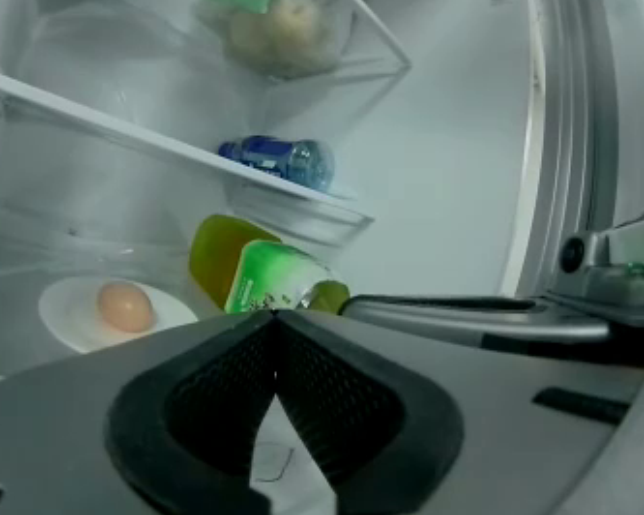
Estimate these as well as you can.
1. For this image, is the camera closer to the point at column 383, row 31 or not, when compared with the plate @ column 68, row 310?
no
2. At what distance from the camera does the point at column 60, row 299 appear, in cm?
21.6 cm
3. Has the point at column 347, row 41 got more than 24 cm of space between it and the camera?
yes
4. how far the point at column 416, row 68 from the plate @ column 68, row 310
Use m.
0.457 m
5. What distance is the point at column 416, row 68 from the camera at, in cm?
30.5 cm
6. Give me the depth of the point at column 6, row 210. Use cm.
24.5 cm
